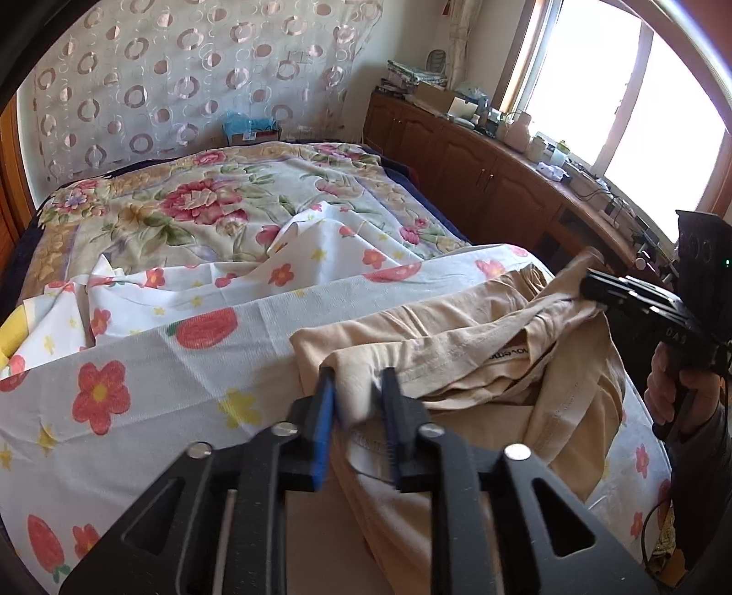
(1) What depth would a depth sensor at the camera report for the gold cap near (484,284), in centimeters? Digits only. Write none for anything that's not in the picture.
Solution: none
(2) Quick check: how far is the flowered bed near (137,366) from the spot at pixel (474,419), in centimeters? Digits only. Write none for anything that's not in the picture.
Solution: 21.4
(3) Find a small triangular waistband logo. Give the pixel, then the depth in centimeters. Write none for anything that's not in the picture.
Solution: none
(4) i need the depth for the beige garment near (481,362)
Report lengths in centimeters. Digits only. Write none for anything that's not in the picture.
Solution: 14.1
